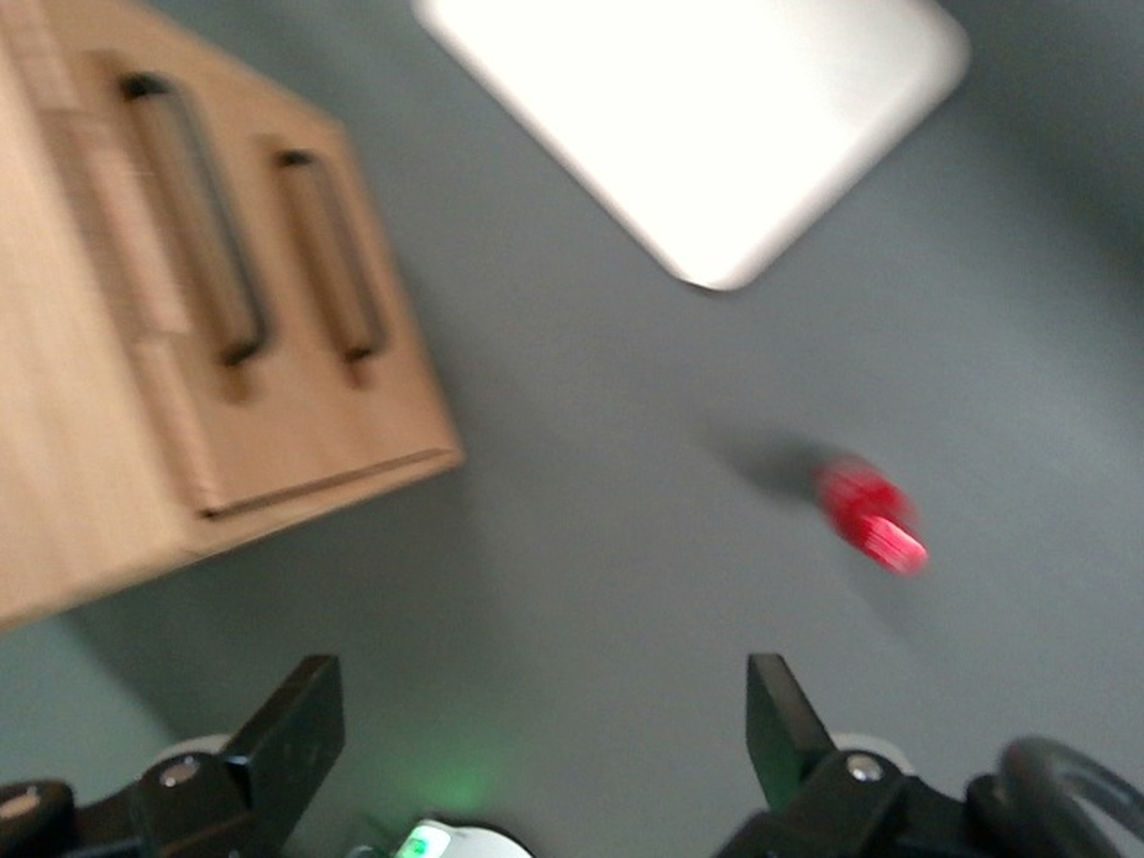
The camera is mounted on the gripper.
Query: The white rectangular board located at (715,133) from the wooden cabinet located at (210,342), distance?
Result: about 418 millimeters
